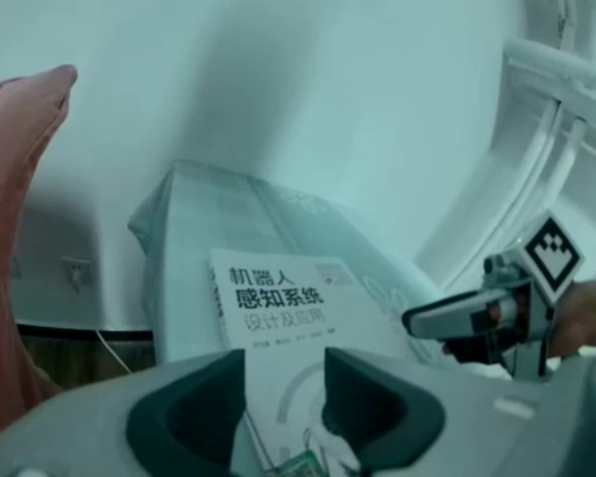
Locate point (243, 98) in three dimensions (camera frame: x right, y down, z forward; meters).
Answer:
(-0.118, -0.325, 0.406)

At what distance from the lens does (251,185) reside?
462mm

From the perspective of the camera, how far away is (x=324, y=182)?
2.141ft

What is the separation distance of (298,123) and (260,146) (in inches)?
4.77

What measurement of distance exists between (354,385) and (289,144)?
0.553m

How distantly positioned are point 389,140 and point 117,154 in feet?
2.606

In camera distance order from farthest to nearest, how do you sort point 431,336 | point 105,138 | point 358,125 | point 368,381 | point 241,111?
point 358,125, point 241,111, point 105,138, point 431,336, point 368,381

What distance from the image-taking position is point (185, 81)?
32.2 cm

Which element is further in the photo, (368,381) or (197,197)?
(197,197)

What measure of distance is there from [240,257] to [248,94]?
0.408 meters

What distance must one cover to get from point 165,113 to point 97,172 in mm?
196

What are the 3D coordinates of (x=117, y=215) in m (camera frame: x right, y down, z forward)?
(-0.443, -0.067, 0.386)

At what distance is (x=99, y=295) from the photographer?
47.2 centimetres

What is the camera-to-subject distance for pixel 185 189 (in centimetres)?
30.5

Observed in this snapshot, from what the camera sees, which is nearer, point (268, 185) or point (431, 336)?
point (431, 336)

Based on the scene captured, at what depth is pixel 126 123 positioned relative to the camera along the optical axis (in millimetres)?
291

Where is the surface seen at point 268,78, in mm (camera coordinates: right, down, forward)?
(-59, -374, 403)

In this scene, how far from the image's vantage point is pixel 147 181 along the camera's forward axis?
384 millimetres

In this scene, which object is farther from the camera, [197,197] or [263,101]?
[263,101]

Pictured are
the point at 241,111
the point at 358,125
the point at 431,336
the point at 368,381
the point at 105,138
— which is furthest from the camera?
the point at 358,125

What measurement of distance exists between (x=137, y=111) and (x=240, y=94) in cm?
22.4

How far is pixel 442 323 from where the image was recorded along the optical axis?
164 millimetres

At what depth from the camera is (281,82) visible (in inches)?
16.58
